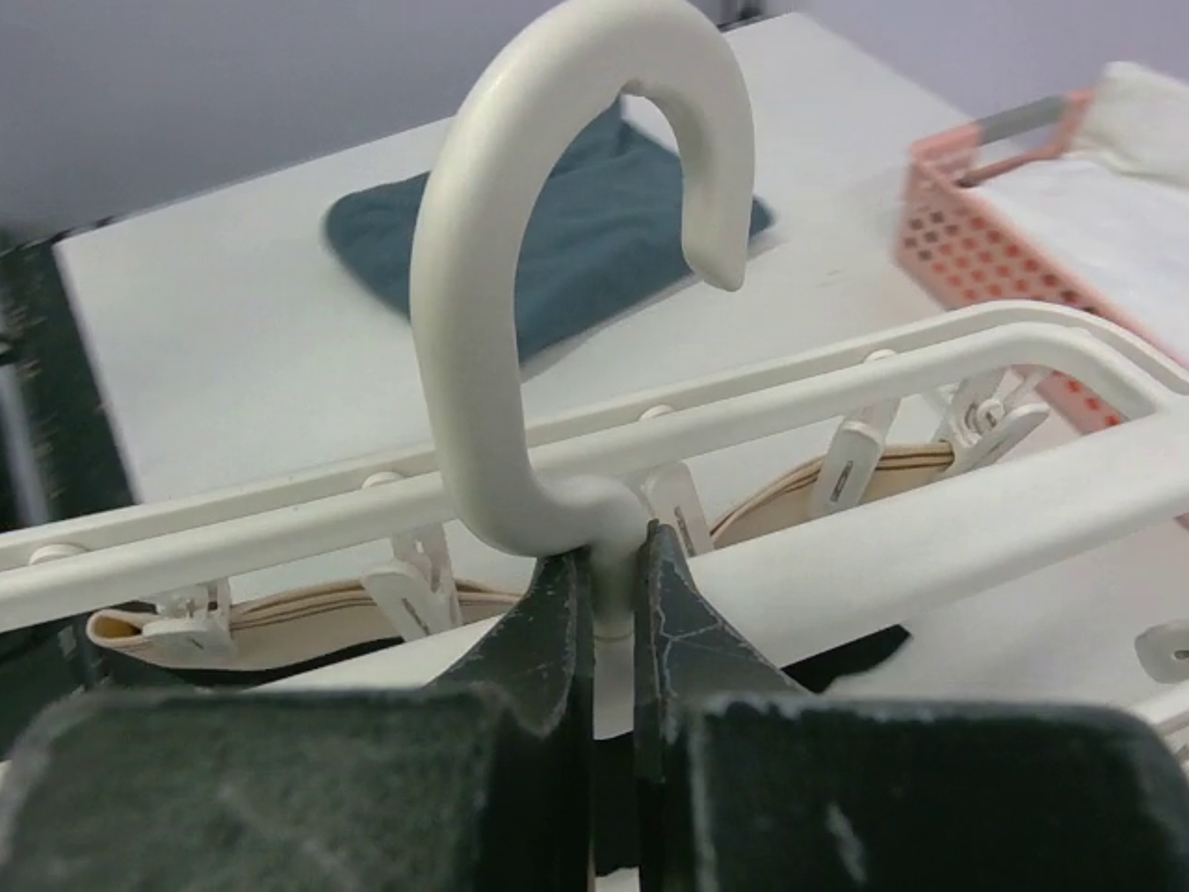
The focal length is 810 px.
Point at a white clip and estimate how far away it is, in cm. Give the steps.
Position in the image: (407, 584)
Endpoints: (369, 595), (452, 575)
Apparent size = √((452 - 369)² + (595 - 575)²) = 85 px
Physical size ≈ 2.2 cm
Distance from the camera = focal length × physical size / apparent size = 810 × 2.2 / 85 = 21.0 cm
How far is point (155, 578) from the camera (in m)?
0.171
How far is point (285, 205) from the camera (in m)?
0.606
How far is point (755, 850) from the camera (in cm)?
3.0
